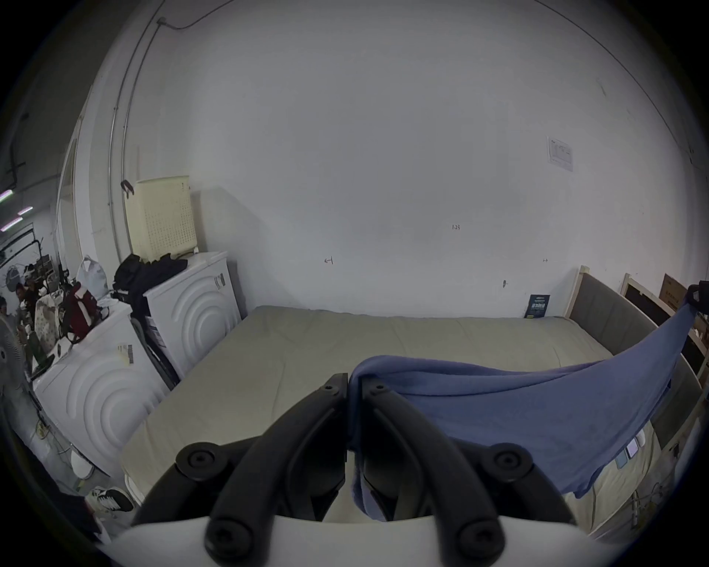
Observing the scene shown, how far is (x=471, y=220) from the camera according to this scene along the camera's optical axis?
35.32 inches

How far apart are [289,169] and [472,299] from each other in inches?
47.15

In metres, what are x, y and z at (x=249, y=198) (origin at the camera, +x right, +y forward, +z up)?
(-0.597, 1.028, 0.484)

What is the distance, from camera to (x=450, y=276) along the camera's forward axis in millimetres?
1021

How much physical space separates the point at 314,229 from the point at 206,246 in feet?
2.694

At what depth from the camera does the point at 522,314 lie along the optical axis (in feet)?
3.360

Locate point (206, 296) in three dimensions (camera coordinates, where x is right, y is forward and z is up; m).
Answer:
(-0.763, 0.907, -0.065)

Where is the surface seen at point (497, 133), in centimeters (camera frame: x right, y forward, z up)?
(70.3, 69.3, 74.4)

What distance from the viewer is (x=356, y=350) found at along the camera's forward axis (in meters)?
0.820

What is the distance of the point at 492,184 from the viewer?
0.808m

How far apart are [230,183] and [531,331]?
1.876 metres

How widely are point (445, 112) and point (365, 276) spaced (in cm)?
94.1

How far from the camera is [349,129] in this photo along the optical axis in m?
0.823

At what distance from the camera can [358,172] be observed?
2.967 ft

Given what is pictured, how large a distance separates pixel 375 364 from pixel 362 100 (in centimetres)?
112.2

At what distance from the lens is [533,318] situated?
39.49 inches

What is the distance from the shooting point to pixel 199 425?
1.447 feet

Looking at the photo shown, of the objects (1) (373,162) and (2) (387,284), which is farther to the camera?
(2) (387,284)

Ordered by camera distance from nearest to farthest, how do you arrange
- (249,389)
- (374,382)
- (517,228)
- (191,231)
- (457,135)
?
(374,382) → (249,389) → (457,135) → (517,228) → (191,231)

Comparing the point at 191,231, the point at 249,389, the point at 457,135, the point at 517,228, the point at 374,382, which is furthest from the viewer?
the point at 191,231

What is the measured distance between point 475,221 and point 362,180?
0.589 metres

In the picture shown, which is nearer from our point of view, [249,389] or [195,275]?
[249,389]

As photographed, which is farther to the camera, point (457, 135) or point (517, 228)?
point (517, 228)
